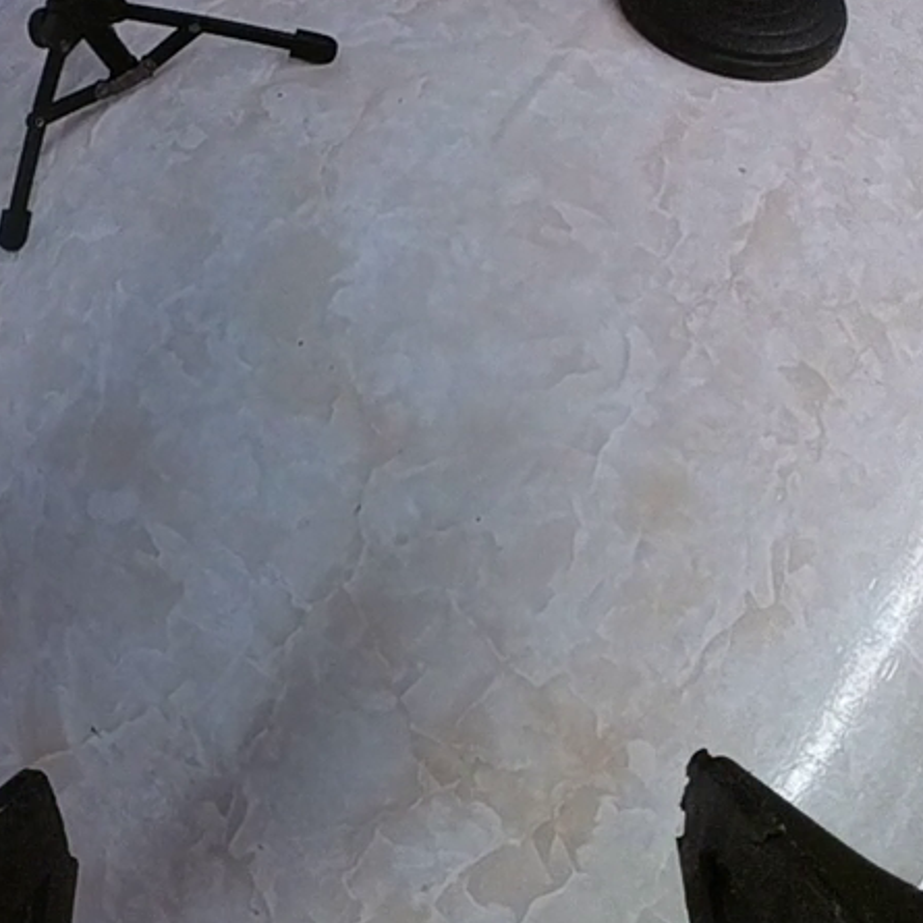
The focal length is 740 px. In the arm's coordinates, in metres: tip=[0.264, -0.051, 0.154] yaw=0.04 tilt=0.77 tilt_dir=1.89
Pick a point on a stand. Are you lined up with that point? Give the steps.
Stand: pixel (79, 13)
Spot straight below the gripper: (488, 719)
Gap right in the image ≈ -0.152 m
Gap up in the image ≈ 0.297 m
Image right, in the arm's axes = (cos(yaw), sin(yaw)) = (cos(0.04), sin(0.04)) = (0.999, 0.040)
Image up, in the arm's axes = (-sin(yaw), cos(yaw)) = (-0.040, 0.999)
Move = gap right * image right + gap up * image up = -0.152 * (0.999, 0.040) + 0.297 * (-0.040, 0.999) = (-0.164, 0.291) m
New position = tip + move = (0.264, -0.051) + (-0.164, 0.291) = (0.100, 0.240) m
Length of the move = sqrt((-0.164)^2 + 0.291^2) = 0.334 m
Lined up (within 0.02 m)? 0.334 >= 0.02, so no
